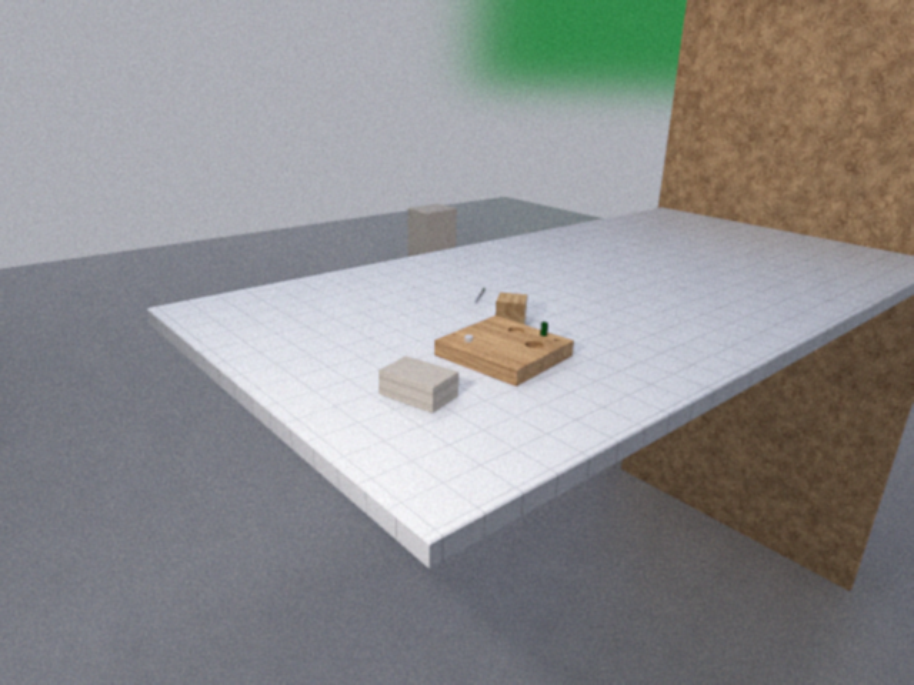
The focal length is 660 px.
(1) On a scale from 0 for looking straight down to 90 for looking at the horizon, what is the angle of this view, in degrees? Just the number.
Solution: 67
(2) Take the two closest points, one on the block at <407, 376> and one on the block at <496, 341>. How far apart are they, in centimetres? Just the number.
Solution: 7.2
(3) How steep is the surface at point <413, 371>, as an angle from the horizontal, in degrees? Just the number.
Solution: 1
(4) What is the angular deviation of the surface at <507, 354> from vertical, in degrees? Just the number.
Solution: 90
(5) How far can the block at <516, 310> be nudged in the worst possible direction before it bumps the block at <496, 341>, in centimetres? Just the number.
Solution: 1.1
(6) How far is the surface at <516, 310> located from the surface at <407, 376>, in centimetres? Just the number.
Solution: 29.0
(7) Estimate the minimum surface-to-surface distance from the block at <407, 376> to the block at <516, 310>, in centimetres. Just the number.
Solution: 22.9
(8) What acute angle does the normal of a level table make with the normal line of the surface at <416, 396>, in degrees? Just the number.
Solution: 90
